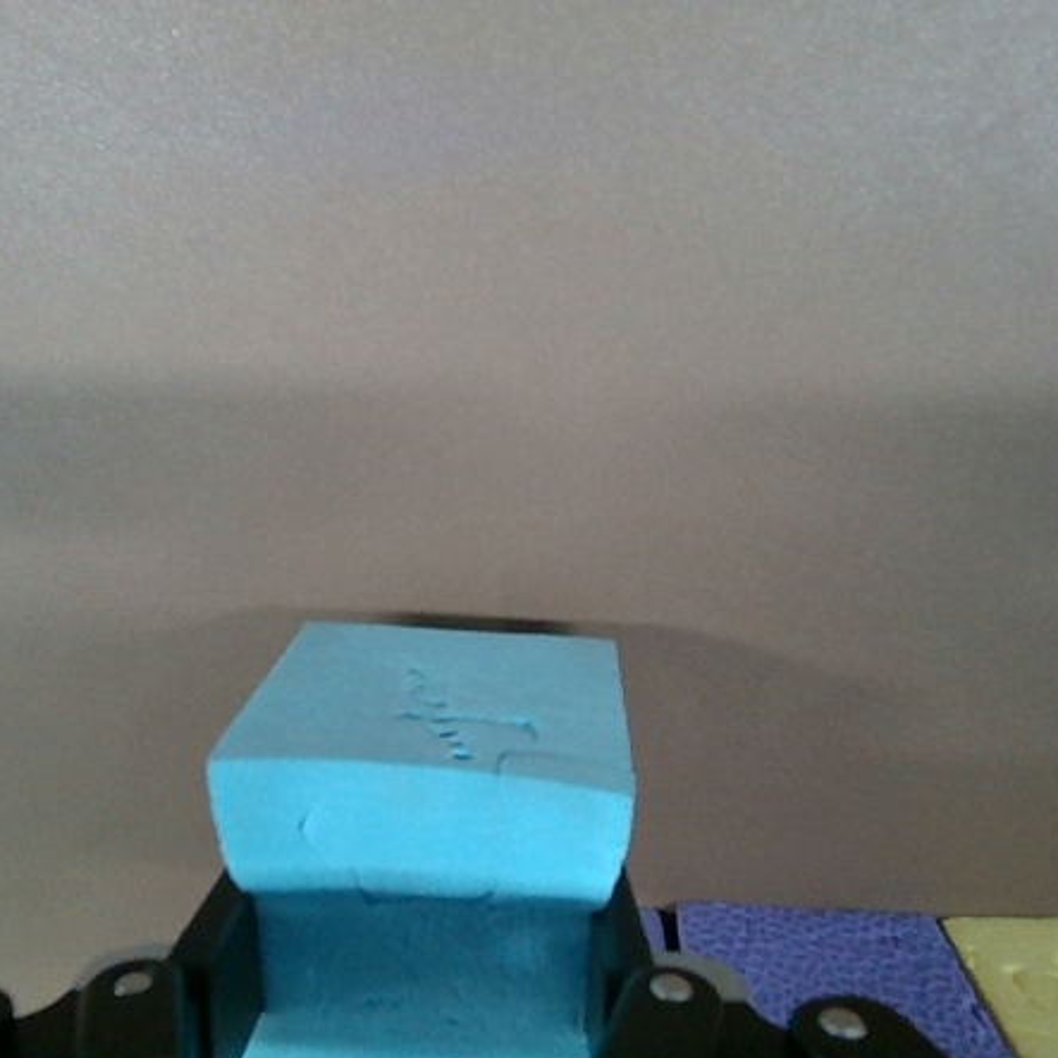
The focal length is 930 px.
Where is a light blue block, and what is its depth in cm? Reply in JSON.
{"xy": [421, 786], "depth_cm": 12.9}
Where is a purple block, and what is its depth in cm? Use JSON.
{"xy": [794, 954], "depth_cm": 20.4}
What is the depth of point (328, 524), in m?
0.200
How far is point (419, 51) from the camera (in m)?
0.168
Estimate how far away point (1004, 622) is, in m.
0.191
